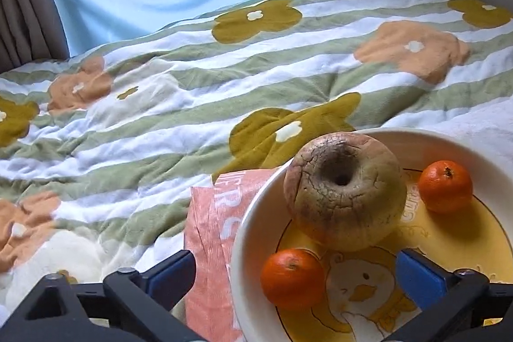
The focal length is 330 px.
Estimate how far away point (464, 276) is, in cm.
9.6
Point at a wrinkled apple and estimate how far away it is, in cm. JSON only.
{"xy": [345, 188], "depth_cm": 18.0}
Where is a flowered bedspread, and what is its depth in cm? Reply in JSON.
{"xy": [74, 162], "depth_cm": 64.9}
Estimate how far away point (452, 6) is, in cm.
89.2
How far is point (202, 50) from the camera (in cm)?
83.1
